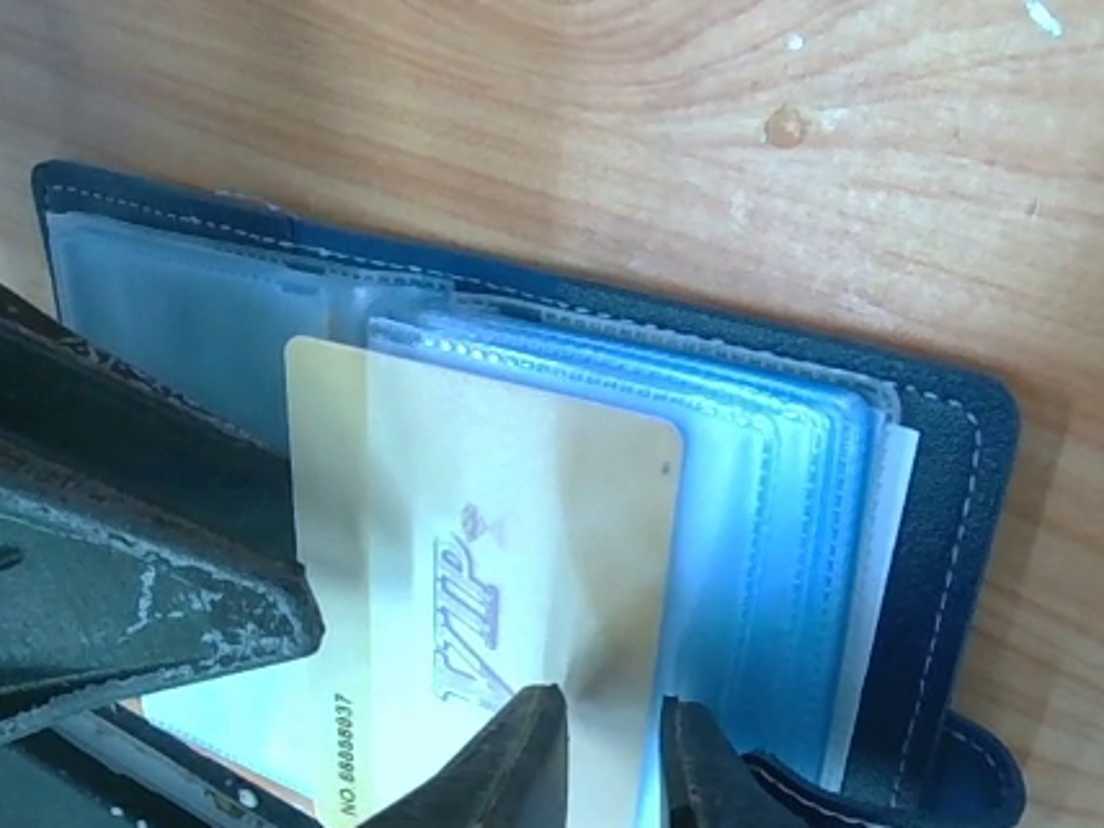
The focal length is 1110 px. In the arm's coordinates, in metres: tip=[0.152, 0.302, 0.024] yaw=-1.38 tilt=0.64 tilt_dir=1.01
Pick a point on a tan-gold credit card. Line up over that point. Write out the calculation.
Tan-gold credit card: at (486, 491)
Spot straight below the gripper: (619, 707)
Error right in the picture ≈ -0.018 m
Error up in the picture ≈ 0.029 m
Picture right, in the arm's axes = (cos(yaw), sin(yaw)) = (cos(-1.38), sin(-1.38)) = (0.190, -0.982)
Picture up, in the arm's axes = (-sin(yaw), cos(yaw)) = (0.982, 0.190)
Move = error right × picture right + error up × picture up = -0.018 × (0.190, -0.982) + 0.029 × (0.982, 0.190) = (0.025, 0.023) m
New position = tip + move = (0.152, 0.302) + (0.025, 0.023) = (0.177, 0.325) m
Length of the move = √(0.025² + 0.023²) = 0.034 m
Already lined up (within 0.02 m)? 0.034 ≥ 0.02, so no
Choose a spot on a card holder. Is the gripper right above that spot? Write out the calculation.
Card holder: at (919, 813)
Spot straight below the gripper: (619, 707)
Error right in the picture ≈ 0.043 m
Error up in the picture ≈ -0.001 m
Picture right, in the arm's axes = (cos(yaw), sin(yaw)) = (cos(-1.38), sin(-1.38)) = (0.190, -0.982)
Picture up, in the arm's axes = (-sin(yaw), cos(yaw)) = (0.982, 0.190)
Move = error right × picture right + error up × picture up = 0.043 × (0.190, -0.982) + (-0.001) × (0.982, 0.190) = (0.007, -0.042) m
New position = tip + move = (0.152, 0.302) + (0.007, -0.042) = (0.159, 0.260) m
Length of the move = √(0.007² + (-0.042)²) = 0.043 m
Lined up (within 0.02 m)? 0.043 ≥ 0.02, so no
